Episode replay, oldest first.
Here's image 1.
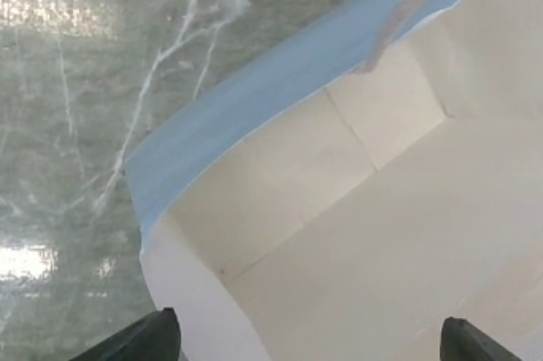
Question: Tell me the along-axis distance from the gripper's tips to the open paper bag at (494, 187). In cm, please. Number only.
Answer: 14.6

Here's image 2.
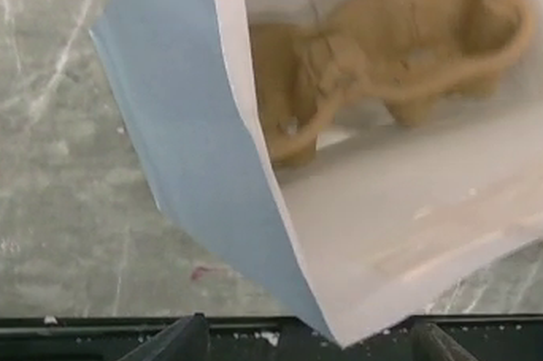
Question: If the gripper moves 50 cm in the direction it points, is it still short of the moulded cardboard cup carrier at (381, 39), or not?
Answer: no

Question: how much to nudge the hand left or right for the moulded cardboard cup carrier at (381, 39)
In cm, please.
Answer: right by 3.0

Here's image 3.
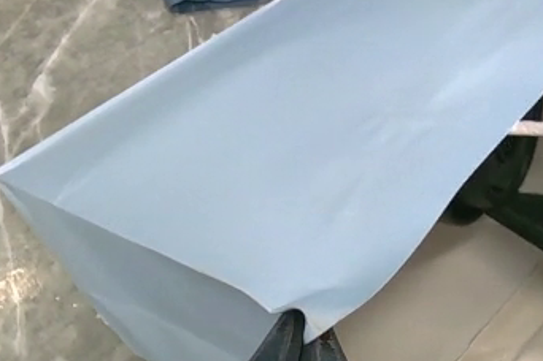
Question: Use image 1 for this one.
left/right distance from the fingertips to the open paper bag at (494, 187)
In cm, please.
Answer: right by 8.6

